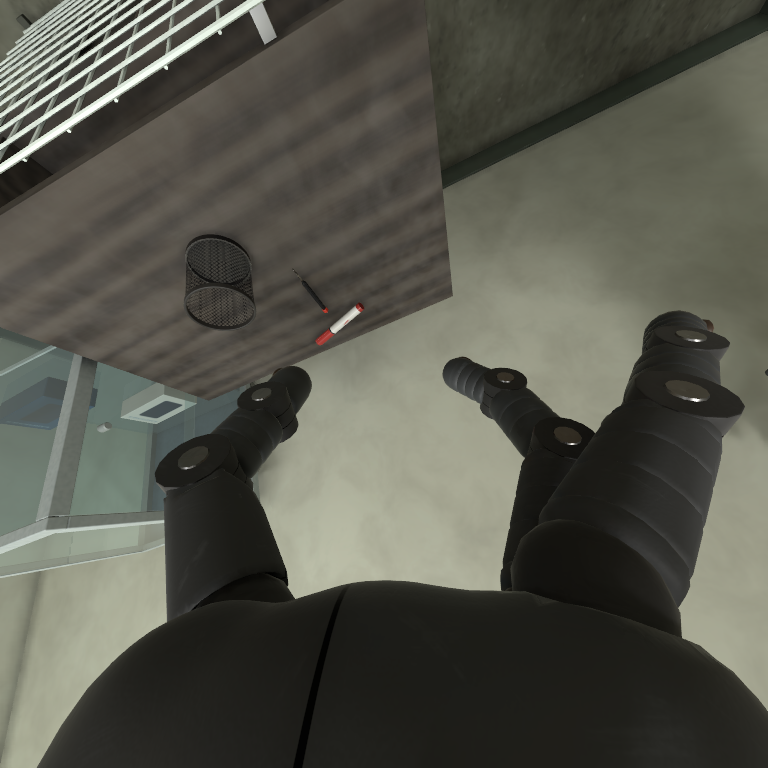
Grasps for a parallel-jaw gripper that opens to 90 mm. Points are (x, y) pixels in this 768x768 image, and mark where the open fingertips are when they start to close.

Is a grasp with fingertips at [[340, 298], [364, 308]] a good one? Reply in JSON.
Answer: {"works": false, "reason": "off_balance"}

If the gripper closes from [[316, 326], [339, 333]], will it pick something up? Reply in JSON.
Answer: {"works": true}

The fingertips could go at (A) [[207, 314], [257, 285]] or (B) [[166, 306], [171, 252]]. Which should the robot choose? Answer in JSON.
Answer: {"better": "A", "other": "slips"}

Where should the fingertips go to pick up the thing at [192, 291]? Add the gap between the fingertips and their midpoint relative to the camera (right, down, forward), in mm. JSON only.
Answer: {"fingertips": [[180, 289], [257, 297]], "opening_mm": 90, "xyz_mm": [-219, -122, 379]}

